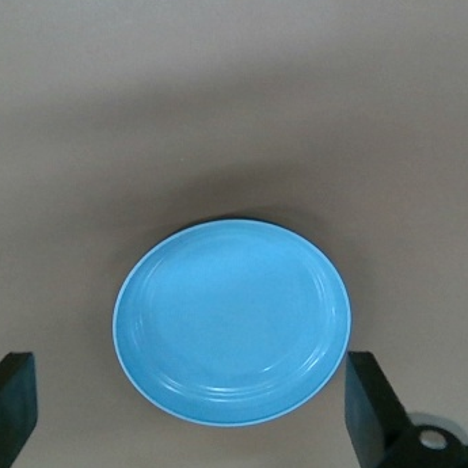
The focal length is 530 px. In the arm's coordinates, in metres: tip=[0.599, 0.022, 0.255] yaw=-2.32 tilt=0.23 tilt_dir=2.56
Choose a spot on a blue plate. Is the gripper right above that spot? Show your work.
Blue plate: pixel (232, 322)
Spot straight below the gripper: (198, 141)
Error right in the image ≈ 0.025 m
Error up in the image ≈ -0.162 m
Image right, in the arm's axes = (cos(yaw), sin(yaw)) = (cos(-2.32), sin(-2.32)) = (-0.681, -0.732)
Image up, in the arm's axes = (-sin(yaw), cos(yaw)) = (0.732, -0.681)
Move = error right × image right + error up × image up = 0.025 × (-0.681, -0.732) + (-0.162) × (0.732, -0.681) = (-0.136, 0.092) m
Goal = tip + move = (0.599, 0.022) + (-0.136, 0.092) = (0.463, 0.114) m
Length of the move = √((-0.136)² + 0.092²) = 0.164 m
Lined up (within 0.02 m)? 0.164 ≥ 0.02, so no
